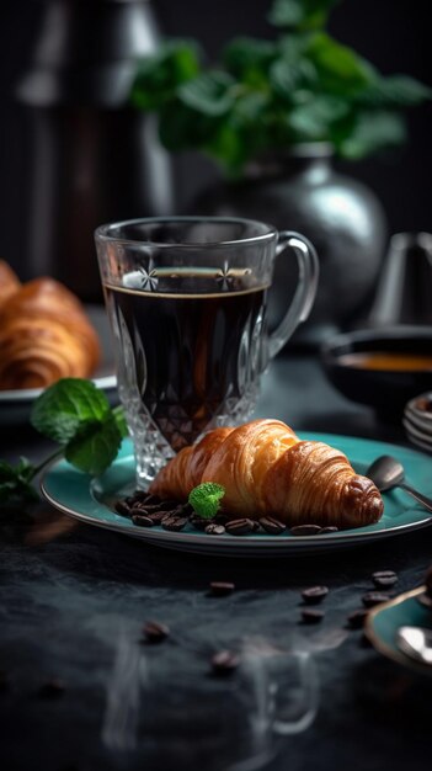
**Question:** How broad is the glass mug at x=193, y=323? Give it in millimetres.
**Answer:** Just about 83 millimetres.

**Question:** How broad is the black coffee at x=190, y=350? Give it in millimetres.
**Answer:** Just about 78 millimetres.

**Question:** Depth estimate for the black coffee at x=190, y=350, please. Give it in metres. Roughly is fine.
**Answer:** Somewhere near 0.88 metres.

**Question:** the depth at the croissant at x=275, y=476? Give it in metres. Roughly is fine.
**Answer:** Approximately 0.80 metres.

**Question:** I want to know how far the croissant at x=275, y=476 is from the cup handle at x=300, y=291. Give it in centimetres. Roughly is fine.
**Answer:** They're about 16 centimetres apart.

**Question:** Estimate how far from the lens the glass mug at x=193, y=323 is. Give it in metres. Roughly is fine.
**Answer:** Roughly 0.88 metres from the viewpoint.

